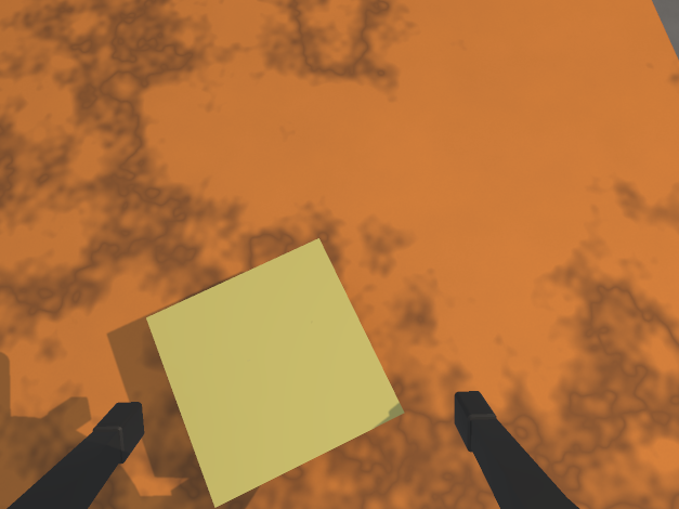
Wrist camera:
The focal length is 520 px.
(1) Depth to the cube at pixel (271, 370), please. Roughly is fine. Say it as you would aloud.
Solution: Six inches
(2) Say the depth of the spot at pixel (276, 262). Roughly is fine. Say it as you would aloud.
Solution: Seven inches
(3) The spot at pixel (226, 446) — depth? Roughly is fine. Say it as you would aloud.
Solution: Six inches
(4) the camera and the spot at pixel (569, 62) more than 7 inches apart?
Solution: Yes
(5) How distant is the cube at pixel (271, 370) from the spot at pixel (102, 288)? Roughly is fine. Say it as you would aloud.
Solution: Five inches
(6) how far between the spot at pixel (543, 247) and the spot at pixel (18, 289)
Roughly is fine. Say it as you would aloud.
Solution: Nine inches
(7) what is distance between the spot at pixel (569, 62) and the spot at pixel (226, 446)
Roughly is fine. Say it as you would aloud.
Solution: Nine inches
